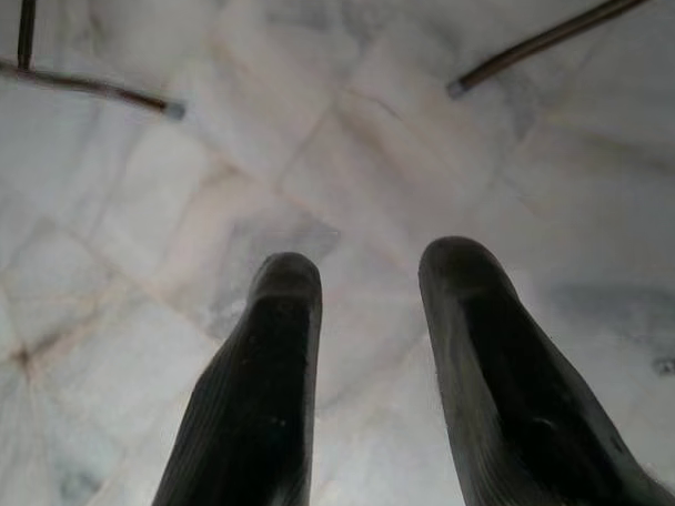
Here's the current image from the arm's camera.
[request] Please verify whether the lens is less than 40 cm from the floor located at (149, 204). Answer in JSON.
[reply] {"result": false}
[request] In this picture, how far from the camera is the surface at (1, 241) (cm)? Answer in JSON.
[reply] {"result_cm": 83.0}
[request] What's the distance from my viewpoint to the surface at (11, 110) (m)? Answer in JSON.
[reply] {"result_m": 0.855}
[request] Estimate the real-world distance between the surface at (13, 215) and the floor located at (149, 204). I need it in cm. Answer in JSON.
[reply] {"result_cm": 28.4}
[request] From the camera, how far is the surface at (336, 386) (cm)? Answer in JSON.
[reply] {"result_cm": 65.1}
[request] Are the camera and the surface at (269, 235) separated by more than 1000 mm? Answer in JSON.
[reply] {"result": false}
